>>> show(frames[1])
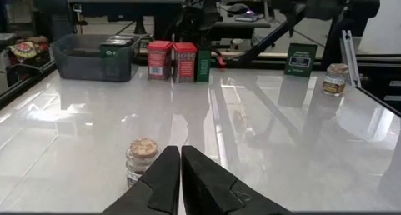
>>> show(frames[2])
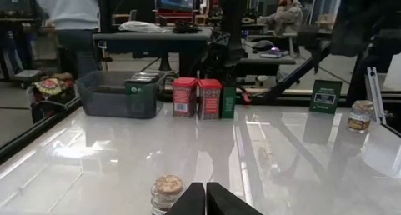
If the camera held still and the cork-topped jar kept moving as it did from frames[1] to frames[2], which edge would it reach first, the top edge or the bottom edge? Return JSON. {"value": "the bottom edge"}
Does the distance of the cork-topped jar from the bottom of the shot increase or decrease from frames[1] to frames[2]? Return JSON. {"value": "decrease"}
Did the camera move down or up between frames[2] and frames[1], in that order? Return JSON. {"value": "down"}
